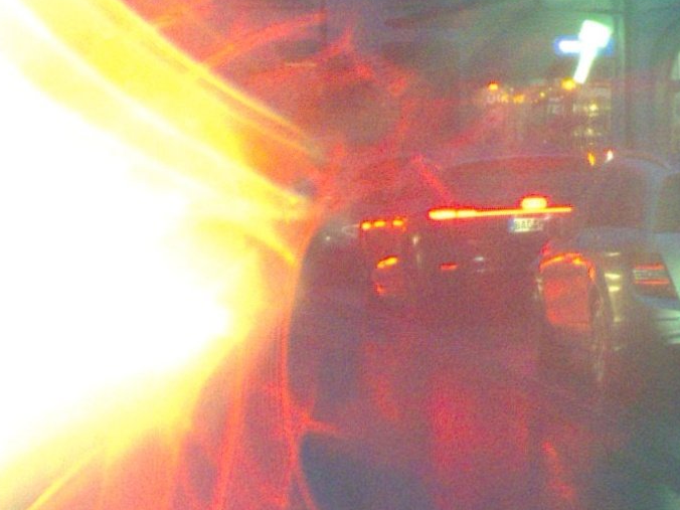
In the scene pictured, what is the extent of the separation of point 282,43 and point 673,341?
164 ft

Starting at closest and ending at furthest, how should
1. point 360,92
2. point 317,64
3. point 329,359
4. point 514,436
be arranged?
1. point 514,436
2. point 329,359
3. point 317,64
4. point 360,92

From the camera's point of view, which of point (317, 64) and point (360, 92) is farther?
point (360, 92)

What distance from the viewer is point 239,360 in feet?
130

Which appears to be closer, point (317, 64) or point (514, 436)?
point (514, 436)

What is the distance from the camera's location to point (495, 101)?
5852 centimetres

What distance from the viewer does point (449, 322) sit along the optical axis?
94.8ft

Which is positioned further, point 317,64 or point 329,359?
point 317,64

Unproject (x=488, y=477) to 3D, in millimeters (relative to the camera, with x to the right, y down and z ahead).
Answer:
(1238, 1841, 28834)

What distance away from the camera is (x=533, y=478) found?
28.8 meters

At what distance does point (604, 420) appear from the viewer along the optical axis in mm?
19807

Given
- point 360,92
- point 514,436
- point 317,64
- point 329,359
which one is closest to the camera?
point 514,436

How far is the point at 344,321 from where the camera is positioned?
1499 inches

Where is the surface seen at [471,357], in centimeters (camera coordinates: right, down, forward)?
(109, 85, 2881)

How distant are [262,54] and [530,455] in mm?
41336

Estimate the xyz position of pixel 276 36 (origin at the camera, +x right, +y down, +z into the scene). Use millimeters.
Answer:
(-1299, -4385, 69696)

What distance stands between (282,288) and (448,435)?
11138 mm

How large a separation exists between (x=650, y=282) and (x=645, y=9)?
30.1 m

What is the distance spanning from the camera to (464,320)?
2895 cm

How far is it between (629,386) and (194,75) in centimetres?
4957

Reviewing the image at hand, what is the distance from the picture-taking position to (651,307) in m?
19.9

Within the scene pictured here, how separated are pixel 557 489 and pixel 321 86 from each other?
30.0m

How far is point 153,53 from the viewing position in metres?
69.5
